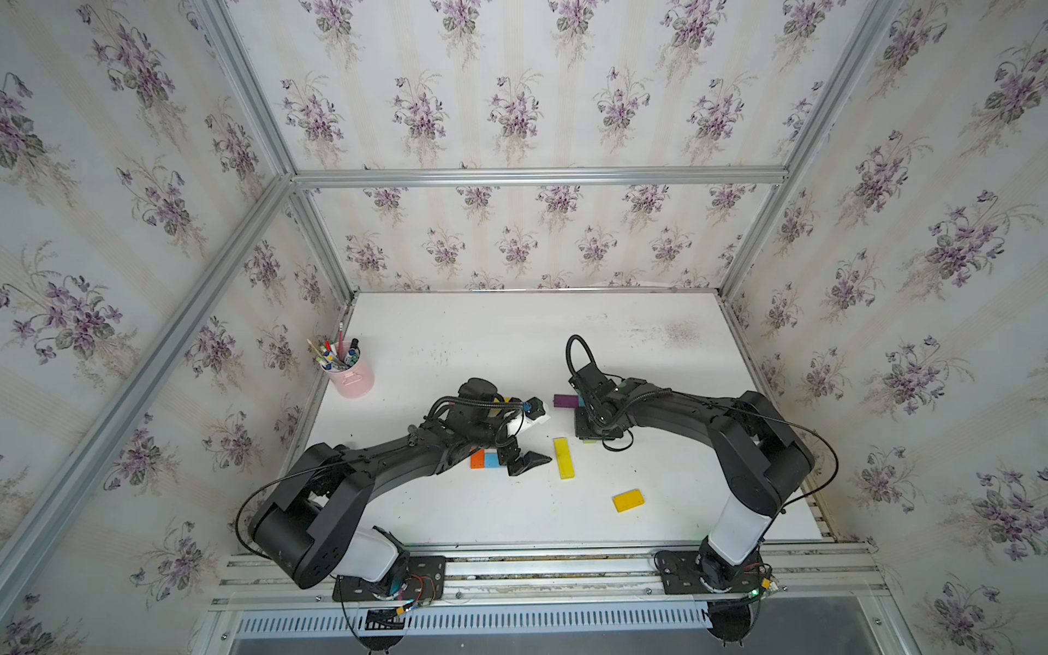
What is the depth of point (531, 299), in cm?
123.8
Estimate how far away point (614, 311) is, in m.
1.20
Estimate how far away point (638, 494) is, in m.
0.85
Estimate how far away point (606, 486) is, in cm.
86.5
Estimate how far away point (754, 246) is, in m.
1.13
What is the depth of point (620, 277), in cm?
127.7
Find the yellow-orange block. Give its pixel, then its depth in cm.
(628, 500), 83.9 cm
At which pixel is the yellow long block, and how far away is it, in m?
(566, 465), 0.884 m
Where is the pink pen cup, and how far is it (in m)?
(356, 381), 0.948 m
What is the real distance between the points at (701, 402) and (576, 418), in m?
0.33
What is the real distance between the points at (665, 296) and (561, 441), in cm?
60.8
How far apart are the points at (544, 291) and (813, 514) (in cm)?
86.8
